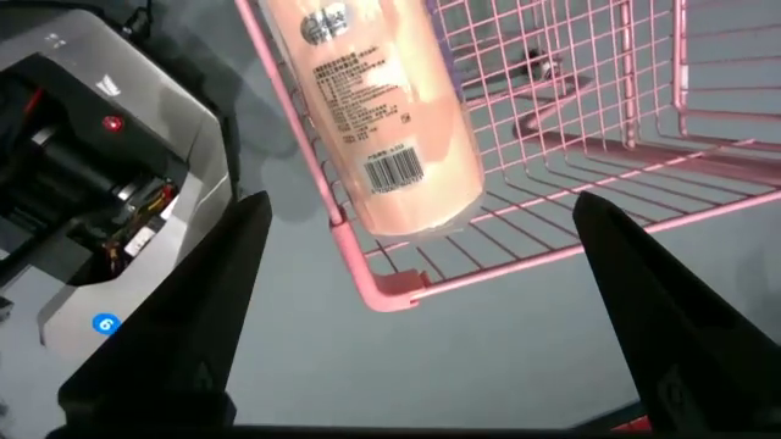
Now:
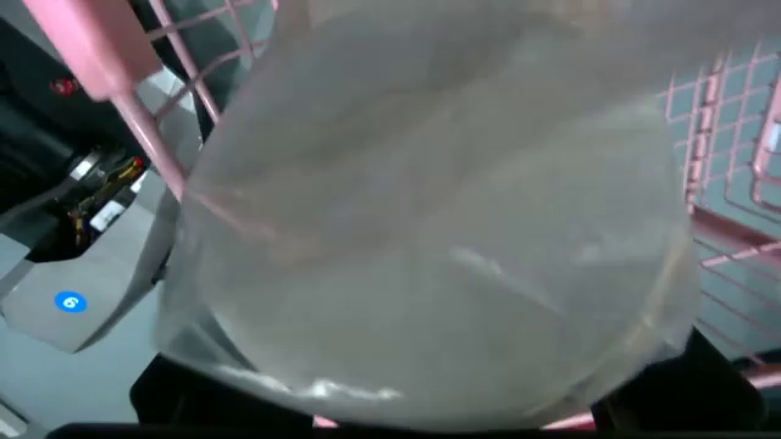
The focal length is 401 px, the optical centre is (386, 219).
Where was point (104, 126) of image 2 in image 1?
[143, 157]
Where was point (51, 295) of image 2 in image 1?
[90, 318]
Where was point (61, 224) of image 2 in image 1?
[95, 257]
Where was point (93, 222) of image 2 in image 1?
[126, 249]
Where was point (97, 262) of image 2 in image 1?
[132, 282]
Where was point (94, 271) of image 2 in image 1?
[129, 291]
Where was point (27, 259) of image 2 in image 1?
[68, 284]
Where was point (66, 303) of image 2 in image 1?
[102, 325]
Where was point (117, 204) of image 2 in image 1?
[149, 229]
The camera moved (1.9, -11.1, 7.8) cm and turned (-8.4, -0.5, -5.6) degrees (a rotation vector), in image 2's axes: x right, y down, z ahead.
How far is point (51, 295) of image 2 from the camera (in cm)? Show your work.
In image 1: (90, 318)
Lens distortion: small
Without the rotation = (90, 318) rotated by (8.4, 0.5, 5.6) degrees = (96, 229)
Shift in y = 229 - 295 = -66 px
Pixels from centre = 229 - 219 = 10 px
Depth = (focal length * move down - pixels from centre * move ahead) / shift = (401 * (-11.1) - 10 * 7.8) / (-66) = (-4451.1 - 78) / (-66) = -4529.1 / (-66) = 68.6 cm
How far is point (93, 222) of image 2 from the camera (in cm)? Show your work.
In image 1: (126, 249)
Lens distortion: small
Without the rotation = (126, 249) rotated by (8.4, 0.5, 5.6) degrees = (131, 165)
Shift in y = 165 - 222 = -57 px
Pixels from centre = 165 - 219 = -54 px
Depth = (focal length * move down - pixels from centre * move ahead) / shift = (401 * (-11.1) - (-54) * 7.8) / (-57) = (-4451.1 - (-421.2)) / (-57) = -4029.9 / (-57) = 70.7 cm
